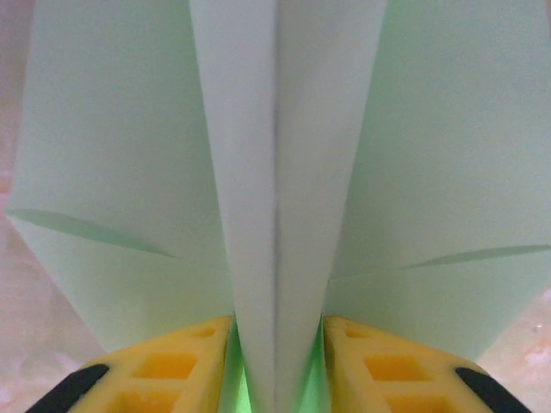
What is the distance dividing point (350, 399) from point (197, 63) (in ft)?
0.259

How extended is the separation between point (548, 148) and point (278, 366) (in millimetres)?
87

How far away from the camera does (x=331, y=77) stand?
80mm

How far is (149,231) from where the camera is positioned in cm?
8.8

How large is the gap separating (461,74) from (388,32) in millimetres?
20

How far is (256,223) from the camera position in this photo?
0.086 m

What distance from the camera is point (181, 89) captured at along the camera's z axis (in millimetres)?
81

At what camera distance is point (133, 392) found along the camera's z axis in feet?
0.190

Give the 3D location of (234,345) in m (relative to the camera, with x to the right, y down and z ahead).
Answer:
(-0.010, 0.035, 0.085)

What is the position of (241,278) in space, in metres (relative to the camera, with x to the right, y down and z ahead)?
(-0.009, 0.019, 0.088)

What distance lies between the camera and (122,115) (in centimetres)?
8.2

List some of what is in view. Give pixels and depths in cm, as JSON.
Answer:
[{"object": "paper plane", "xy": [275, 172], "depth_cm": 8.3}]

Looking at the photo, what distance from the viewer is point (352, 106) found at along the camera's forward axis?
0.082 meters

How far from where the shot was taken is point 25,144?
0.271 feet

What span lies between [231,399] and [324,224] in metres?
0.050
